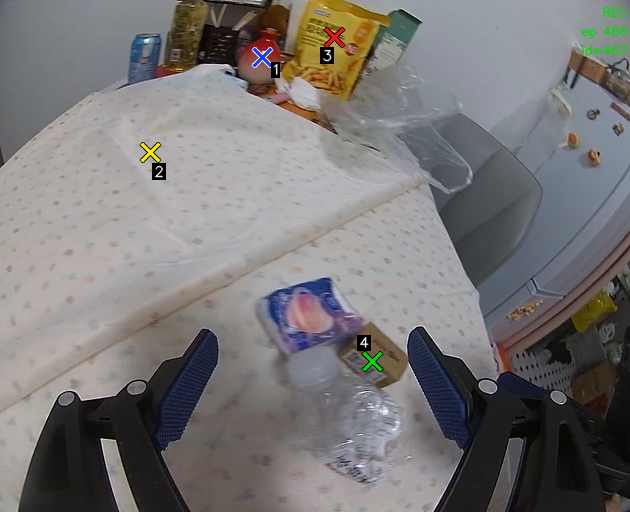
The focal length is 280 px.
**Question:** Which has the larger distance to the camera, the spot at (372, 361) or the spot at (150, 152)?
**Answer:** The spot at (150, 152).

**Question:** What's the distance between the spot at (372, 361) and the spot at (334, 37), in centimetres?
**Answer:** 68.0 cm.

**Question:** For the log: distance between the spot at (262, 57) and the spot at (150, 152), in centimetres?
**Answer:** 40.7 cm.

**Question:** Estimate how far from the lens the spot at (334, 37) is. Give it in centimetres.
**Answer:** 50.9 cm.

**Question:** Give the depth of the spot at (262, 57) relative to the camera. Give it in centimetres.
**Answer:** 50.6 cm.

